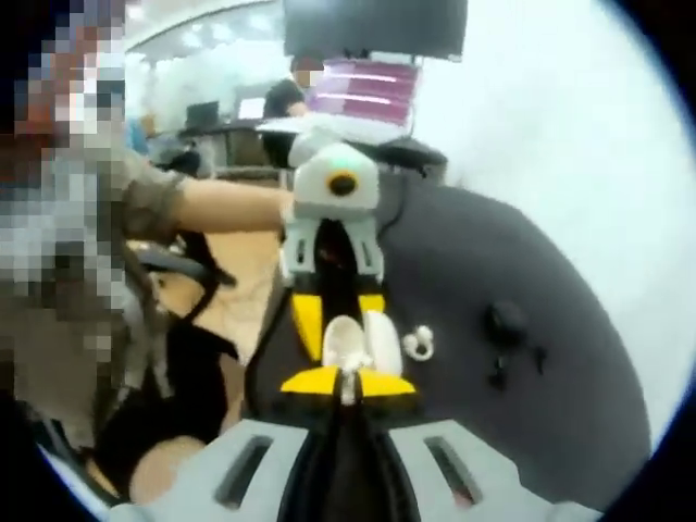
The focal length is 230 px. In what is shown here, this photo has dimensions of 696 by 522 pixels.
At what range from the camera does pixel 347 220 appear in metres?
0.21

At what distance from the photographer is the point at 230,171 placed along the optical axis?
231.5 cm

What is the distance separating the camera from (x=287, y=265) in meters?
0.18

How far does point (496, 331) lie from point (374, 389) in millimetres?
185

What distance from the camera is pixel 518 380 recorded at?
16.2 cm

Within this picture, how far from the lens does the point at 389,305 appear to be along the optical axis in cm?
23.0

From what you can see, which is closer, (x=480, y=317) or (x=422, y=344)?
(x=422, y=344)

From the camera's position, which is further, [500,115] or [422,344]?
[500,115]

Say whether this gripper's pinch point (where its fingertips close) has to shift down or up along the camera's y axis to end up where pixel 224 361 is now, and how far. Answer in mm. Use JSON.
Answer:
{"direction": "down", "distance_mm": 116}

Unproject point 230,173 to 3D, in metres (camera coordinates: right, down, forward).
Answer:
(-1.422, -1.057, 2.330)

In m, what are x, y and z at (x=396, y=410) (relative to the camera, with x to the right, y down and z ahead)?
(0.017, 0.053, 0.069)

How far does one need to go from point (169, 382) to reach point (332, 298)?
0.27m

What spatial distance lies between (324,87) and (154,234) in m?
0.69

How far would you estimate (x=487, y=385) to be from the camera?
161 mm

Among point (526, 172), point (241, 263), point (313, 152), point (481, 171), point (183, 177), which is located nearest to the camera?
point (313, 152)

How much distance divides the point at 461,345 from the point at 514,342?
0.253 ft

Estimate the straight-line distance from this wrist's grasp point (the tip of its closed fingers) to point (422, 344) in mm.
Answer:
80

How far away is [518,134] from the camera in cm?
58.8

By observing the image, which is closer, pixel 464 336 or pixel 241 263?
pixel 464 336

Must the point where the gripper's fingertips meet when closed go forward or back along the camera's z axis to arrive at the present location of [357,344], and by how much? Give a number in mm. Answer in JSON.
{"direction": "forward", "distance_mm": 28}

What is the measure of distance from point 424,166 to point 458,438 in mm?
1389

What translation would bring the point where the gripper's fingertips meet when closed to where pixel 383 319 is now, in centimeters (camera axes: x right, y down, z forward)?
(1.1, -1.8, 1.9)

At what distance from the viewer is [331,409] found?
0.07 meters

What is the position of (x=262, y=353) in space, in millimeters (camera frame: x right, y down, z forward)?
(-71, 75, 168)

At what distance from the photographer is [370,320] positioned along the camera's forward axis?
14.6 centimetres

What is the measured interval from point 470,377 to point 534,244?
45.6 centimetres

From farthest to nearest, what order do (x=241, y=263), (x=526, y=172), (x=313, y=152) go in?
(x=241, y=263)
(x=526, y=172)
(x=313, y=152)
